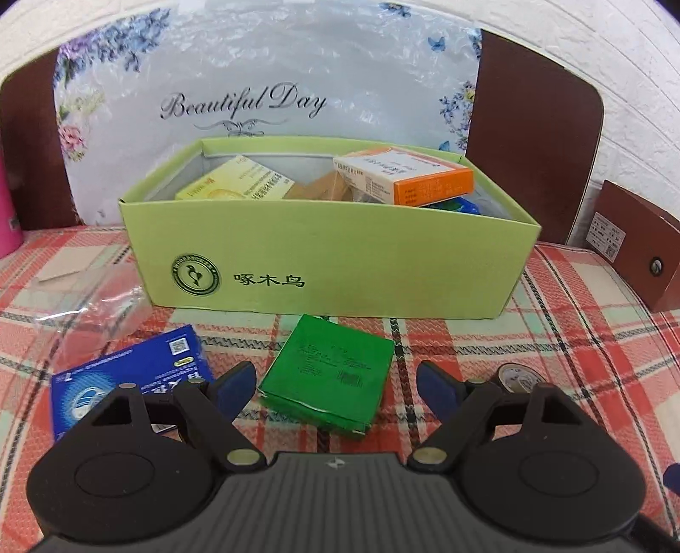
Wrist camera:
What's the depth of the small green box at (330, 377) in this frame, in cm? 16.2
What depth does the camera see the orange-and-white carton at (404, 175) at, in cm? 19.7
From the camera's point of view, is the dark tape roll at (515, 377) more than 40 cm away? no
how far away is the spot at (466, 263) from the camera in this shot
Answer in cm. 19.3
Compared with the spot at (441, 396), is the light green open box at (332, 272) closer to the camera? no
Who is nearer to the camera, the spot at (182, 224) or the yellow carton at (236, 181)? spot at (182, 224)
